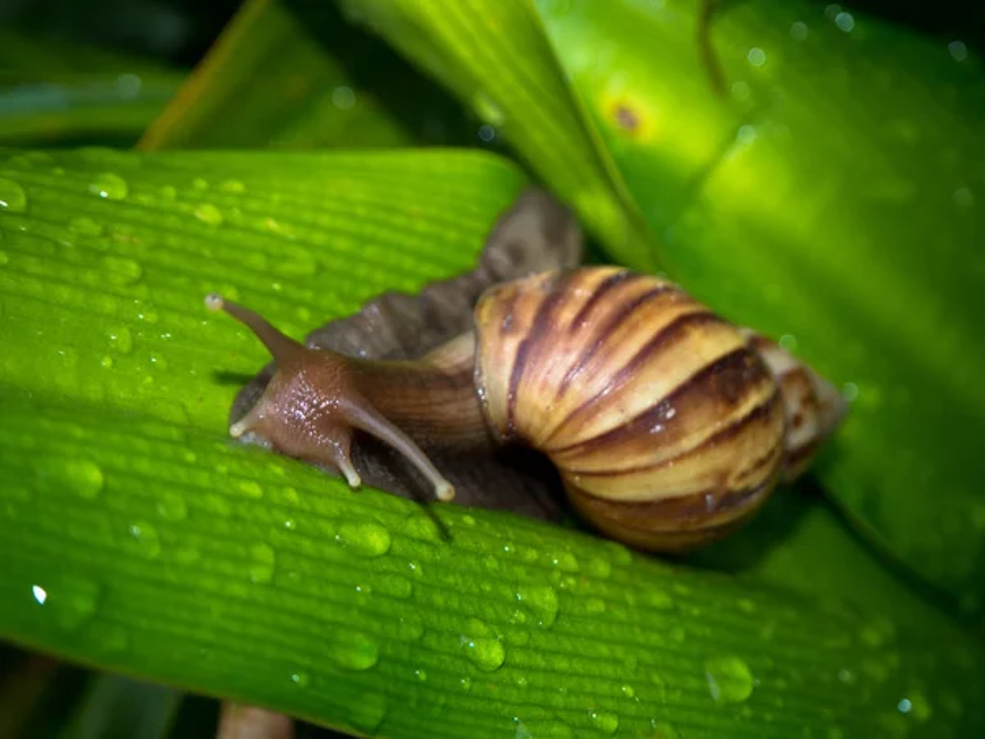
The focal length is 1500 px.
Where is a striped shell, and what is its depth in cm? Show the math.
Location: (634, 403)
Edges: (486, 294), (765, 495)
Apparent span = sqrt((765 - 486)**2 + (495 - 294)**2) = 344 px
Actual span ~ 3.5 cm
Distance from the camera = focal length * actual span / apparent span = 1500 * 3.5 / 344 = 15.3 cm
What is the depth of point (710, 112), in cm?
17.4
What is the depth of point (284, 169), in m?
0.160
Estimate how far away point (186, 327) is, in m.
0.141
